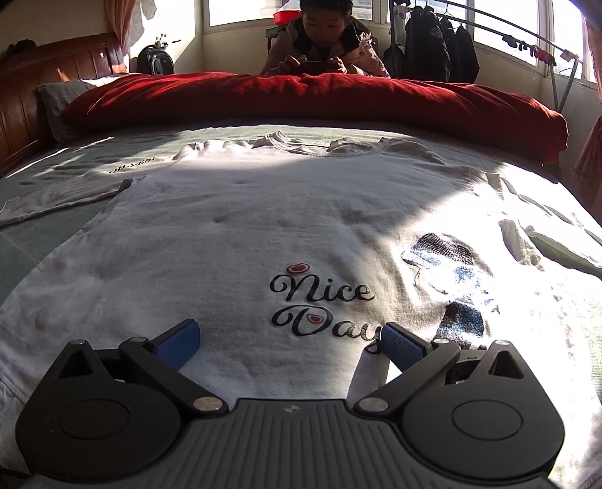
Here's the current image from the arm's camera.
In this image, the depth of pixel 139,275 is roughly 0.181 metres.
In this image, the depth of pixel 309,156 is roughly 0.358 metres.
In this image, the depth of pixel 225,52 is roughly 1.950 metres.
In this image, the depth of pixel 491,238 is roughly 0.209 metres.
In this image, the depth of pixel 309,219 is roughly 0.226 metres.
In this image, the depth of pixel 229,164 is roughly 0.340 metres.
